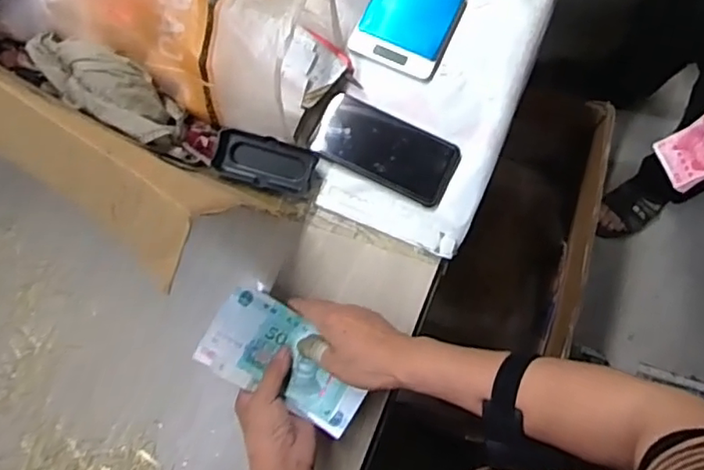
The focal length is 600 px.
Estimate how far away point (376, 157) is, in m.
0.673
